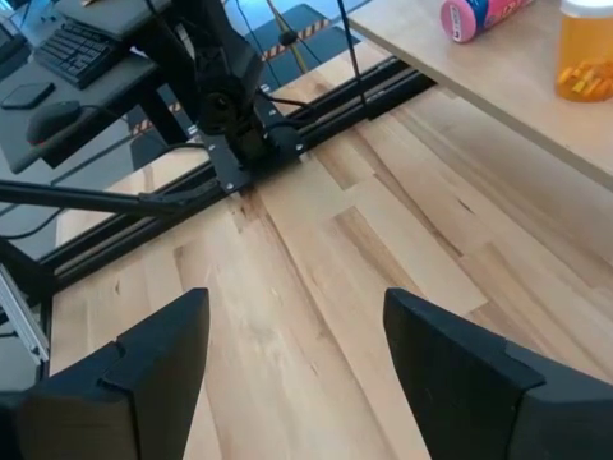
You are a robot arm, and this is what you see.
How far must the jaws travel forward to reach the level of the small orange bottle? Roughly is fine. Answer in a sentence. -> The forward distance from the fingertips along the gripper's pointing direction to the small orange bottle is 16 cm.
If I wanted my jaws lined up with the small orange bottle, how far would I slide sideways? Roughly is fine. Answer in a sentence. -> The lateral move that lines the hand up with the small orange bottle is 18 cm to the right.
